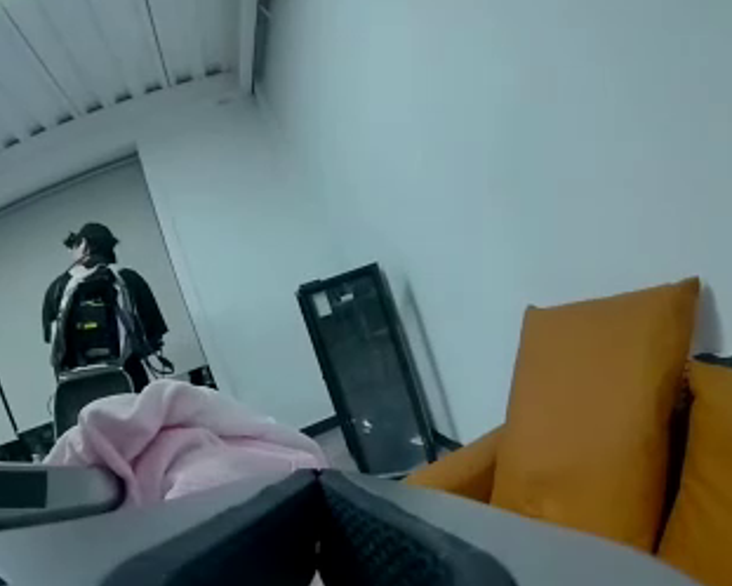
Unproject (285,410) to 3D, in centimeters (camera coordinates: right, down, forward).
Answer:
(-57.9, 87.0, 248.9)

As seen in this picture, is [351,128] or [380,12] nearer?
[380,12]

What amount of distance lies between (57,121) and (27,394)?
83.40 inches

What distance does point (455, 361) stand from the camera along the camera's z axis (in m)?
1.44

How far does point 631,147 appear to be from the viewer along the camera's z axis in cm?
58.1

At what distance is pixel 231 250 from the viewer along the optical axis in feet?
7.90

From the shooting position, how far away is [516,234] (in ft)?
3.11

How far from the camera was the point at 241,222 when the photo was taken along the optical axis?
2434mm

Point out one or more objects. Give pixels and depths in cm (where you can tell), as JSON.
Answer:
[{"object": "cloth", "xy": [170, 441], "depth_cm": 17.1}, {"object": "backpack", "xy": [92, 314]}]

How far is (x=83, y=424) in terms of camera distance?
15.0cm

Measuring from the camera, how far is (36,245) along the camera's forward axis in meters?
2.06

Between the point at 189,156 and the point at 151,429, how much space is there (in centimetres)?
270.8

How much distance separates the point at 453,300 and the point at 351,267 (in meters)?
0.91

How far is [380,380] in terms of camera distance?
5.145 ft

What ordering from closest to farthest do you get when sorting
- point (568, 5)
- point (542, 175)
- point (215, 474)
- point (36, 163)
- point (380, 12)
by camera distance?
point (215, 474) < point (568, 5) < point (542, 175) < point (380, 12) < point (36, 163)

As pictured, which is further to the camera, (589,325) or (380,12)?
(380,12)

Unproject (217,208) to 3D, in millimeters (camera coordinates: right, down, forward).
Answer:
(-1066, -620, 2393)

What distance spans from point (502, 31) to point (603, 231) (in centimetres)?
51.9
